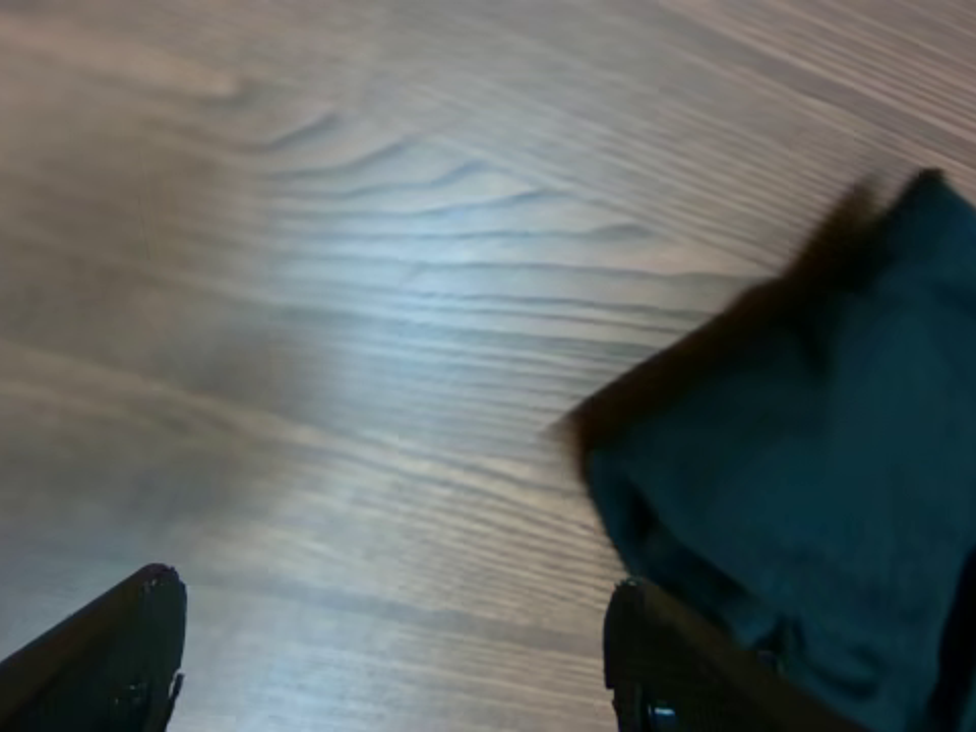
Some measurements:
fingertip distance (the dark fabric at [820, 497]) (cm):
24.2
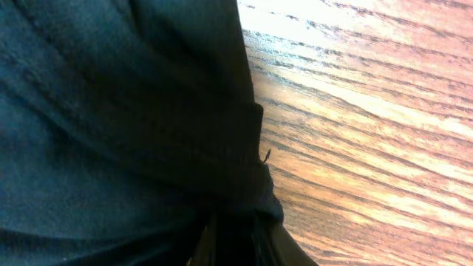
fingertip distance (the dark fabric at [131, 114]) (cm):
5.7
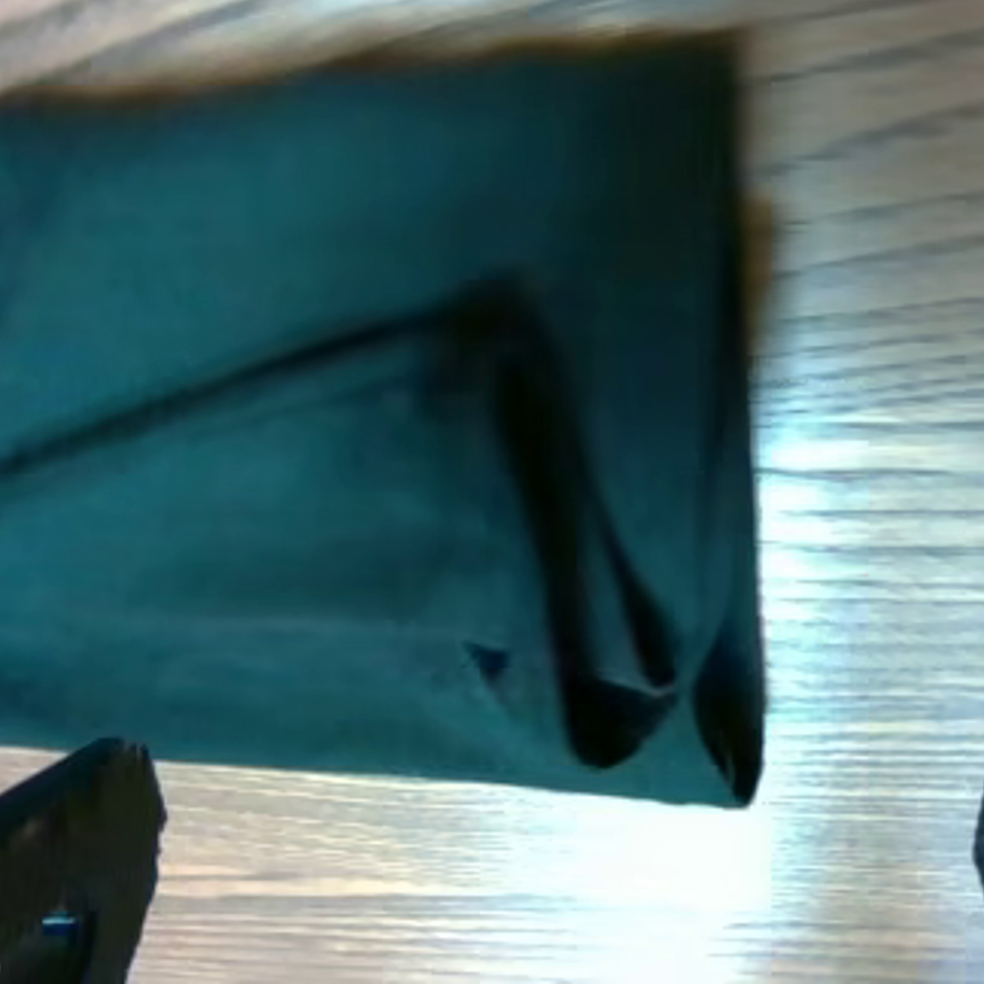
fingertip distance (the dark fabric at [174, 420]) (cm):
12.9
